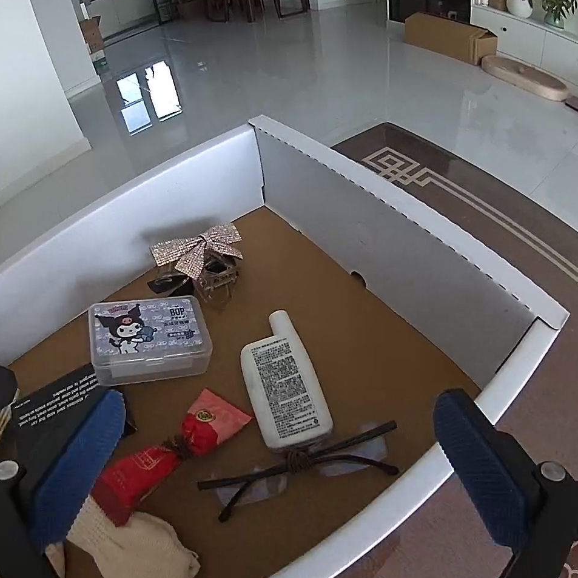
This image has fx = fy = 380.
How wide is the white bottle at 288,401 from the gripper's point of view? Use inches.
Approximately 1.9 inches
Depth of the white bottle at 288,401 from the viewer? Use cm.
Approximately 24.8 centimeters
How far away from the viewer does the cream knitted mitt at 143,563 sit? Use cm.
Approximately 17.1 centimeters
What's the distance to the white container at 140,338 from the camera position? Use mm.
Approximately 256 millimeters
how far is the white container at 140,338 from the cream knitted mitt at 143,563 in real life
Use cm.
Approximately 15.7 centimeters
